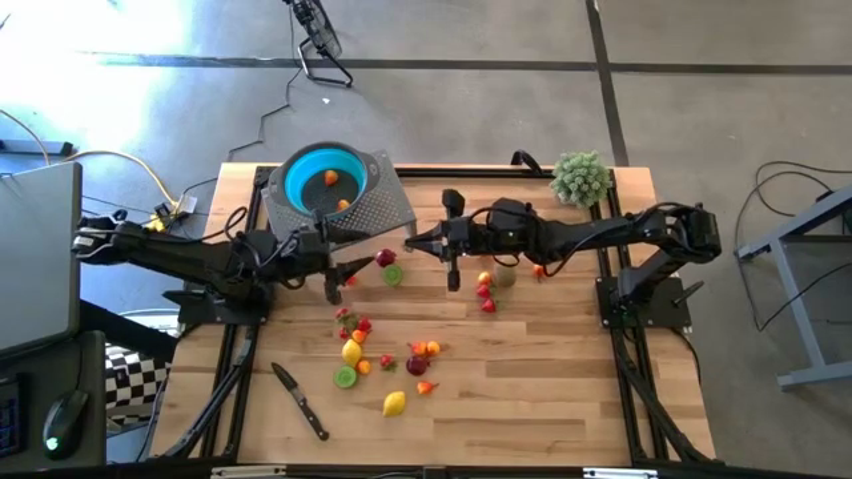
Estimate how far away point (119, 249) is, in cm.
71.5
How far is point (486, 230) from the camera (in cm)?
76.6
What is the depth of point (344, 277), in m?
0.79
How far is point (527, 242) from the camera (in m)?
0.73
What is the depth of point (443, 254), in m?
0.75
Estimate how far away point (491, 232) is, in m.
0.77
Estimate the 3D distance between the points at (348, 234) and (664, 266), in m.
0.59
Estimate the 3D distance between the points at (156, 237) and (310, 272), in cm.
26.9
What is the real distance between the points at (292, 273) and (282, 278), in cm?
2.2
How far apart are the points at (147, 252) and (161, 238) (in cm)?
3.2
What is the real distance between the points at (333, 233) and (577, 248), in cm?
43.8
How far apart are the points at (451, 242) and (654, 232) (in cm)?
33.0
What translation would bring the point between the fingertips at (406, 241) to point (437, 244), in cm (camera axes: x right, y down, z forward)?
5.6, 0.5, -2.2
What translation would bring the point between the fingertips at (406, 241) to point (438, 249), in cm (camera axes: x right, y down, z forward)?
5.9, 1.4, -2.6
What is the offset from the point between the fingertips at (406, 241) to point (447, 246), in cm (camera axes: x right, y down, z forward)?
7.6, 1.0, -1.3
